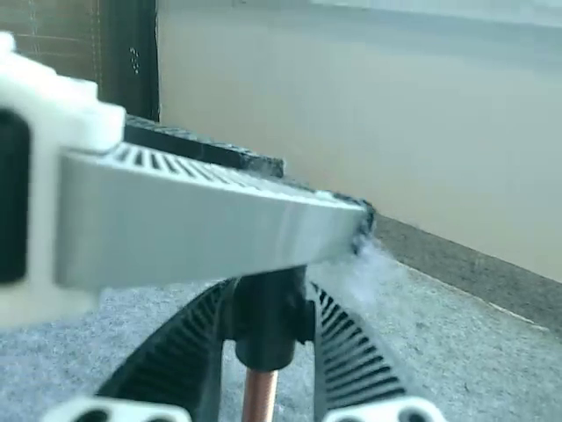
Depth to point (238,133), please.
Answer:
Close to 65.4 cm.
what's the real distance point (141,23) to point (222,302)
Answer:
My estimate is 69.3 cm.
Checking: how far is point (329,119) from point (52,331)?
Answer:
About 40.0 cm, straight-line.
Please determine how far apart point (68,369) and point (238,133) are.
Answer:
Around 46.4 cm.
how far away is point (52,331) from the camera in this shot
Answer:
Approximately 28.4 cm.
Could you check if point (68,369) is closer to the camera than 11 cm? Write 1 for yes and 0 for no.
Answer:
0
Where along the depth axis is point (408,319), counting from the camera?
Answer:
It's roughly 33.9 cm from the lens.
